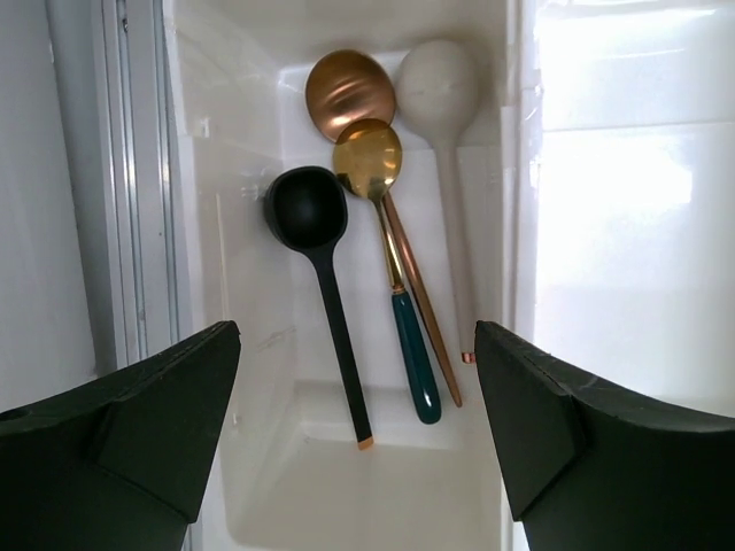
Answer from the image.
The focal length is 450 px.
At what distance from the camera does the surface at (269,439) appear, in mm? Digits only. 257
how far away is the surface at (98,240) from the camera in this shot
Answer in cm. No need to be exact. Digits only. 38
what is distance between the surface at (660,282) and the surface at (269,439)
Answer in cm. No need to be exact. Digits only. 23
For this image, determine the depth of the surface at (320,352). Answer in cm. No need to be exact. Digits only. 29
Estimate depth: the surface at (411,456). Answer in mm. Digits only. 280
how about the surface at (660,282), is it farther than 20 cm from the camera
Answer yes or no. yes
